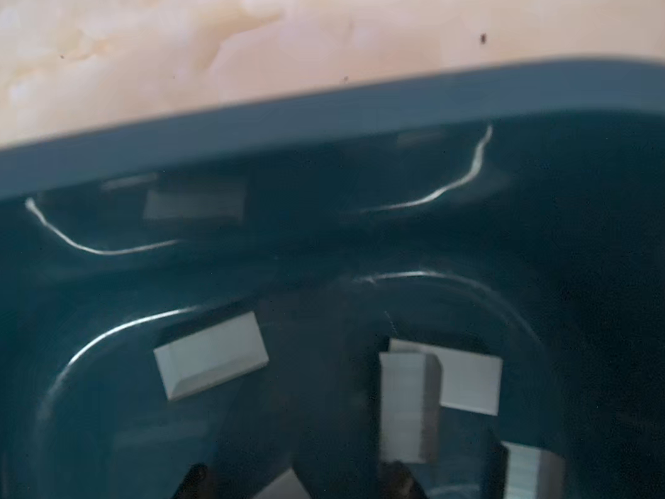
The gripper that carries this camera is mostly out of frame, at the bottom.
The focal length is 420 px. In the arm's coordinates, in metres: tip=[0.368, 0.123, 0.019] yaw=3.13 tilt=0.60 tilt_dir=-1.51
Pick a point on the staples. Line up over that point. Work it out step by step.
Staples: at (212, 353)
Where the gripper would land: (291, 482)
Offset right in the image ≈ -0.019 m
Offset up in the image ≈ 0.027 m
Image right, in the arm's axes = (cos(yaw), sin(yaw)) = (cos(3.13), sin(3.13)) = (-1.000, 0.012)
Image up, in the arm's axes = (-sin(yaw), cos(yaw)) = (-0.012, -1.000)
Move = offset right × image right + offset up × image up = -0.019 × (-1.000, 0.012) + 0.027 × (-0.012, -1.000) = (0.019, -0.027) m
Target = tip + move = (0.368, 0.123) + (0.019, -0.027) = (0.387, 0.096) m
Distance to move = √(0.019² + (-0.027)²) = 0.033 m
Already lined up (within 0.02 m)? 0.033 ≥ 0.02, so no
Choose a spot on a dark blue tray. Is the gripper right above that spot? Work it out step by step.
Dark blue tray: at (284, 130)
Where the gripper would land: (291, 482)
Offset right in the image ≈ 0.001 m
Offset up in the image ≈ 0.055 m
Image right, in the arm's axes = (cos(yaw), sin(yaw)) = (cos(3.13), sin(3.13)) = (-1.000, 0.012)
Image up, in the arm's axes = (-sin(yaw), cos(yaw)) = (-0.012, -1.000)
Move = offset right × image right + offset up × image up = 0.001 × (-1.000, 0.012) + 0.055 × (-0.012, -1.000) = (-0.002, -0.055) m
Target = tip + move = (0.368, 0.123) + (-0.002, -0.055) = (0.366, 0.068) m
Distance to move = √((-0.002)² + (-0.055)²) = 0.055 m
Lined up (within 0.02 m)? 0.055 ≥ 0.02, so no
